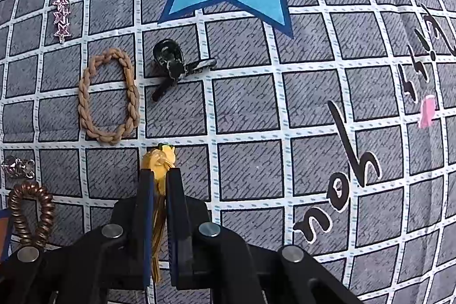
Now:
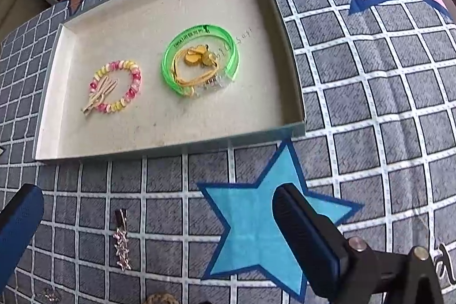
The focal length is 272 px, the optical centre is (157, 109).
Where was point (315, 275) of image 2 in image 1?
on the gripper
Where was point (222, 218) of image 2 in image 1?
out of view
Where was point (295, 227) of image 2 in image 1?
on the gripper
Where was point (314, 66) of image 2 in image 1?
out of view
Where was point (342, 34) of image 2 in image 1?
out of view
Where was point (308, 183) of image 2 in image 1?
out of view
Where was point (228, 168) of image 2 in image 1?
out of view
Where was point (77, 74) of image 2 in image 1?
out of view
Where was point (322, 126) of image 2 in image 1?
out of view
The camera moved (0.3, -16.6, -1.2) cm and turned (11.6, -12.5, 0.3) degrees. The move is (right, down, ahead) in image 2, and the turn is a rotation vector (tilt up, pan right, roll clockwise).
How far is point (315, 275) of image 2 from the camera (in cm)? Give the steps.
In image 1: it moves with the camera, so can't triangulate
Depth ≈ 6.5 cm
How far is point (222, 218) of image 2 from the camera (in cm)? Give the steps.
In image 1: out of view, so can't triangulate
Depth ≈ 20.7 cm
